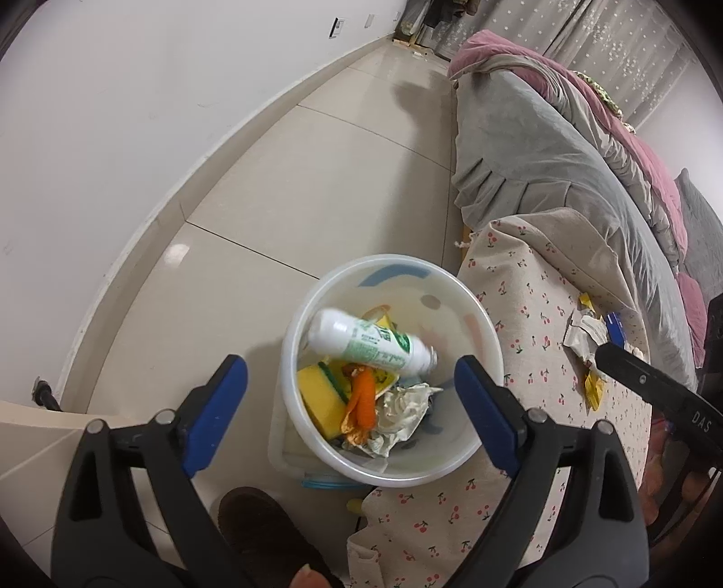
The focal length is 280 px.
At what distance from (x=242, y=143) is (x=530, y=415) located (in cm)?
74.6

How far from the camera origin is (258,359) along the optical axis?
0.454 metres

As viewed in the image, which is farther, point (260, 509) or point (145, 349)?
point (145, 349)

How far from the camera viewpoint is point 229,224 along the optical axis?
1.789 feet

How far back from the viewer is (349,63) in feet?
3.497

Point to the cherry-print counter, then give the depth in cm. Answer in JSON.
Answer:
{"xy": [533, 325], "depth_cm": 24.0}

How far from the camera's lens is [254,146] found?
662 mm

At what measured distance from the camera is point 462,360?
105 millimetres

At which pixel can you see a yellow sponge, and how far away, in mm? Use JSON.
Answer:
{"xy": [318, 398], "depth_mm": 209}

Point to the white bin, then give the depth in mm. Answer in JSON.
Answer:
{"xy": [483, 319], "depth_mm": 232}

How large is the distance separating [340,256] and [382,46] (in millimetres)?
1954

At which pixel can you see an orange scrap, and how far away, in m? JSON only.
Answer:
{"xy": [363, 400], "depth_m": 0.195}

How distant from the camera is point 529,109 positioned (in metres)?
0.408

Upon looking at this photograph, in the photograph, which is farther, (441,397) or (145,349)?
(145,349)

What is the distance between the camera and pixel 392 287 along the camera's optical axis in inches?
10.49

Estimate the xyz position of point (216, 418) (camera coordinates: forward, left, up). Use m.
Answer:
(0.078, 0.045, -0.045)

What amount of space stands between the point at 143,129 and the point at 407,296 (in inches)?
17.29

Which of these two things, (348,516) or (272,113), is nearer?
(348,516)

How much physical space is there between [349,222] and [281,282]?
221 millimetres

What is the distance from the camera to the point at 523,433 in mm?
62

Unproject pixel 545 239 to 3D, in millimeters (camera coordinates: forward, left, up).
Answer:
(274, -236, 55)

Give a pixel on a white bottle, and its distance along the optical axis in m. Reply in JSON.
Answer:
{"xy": [370, 346], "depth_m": 0.200}
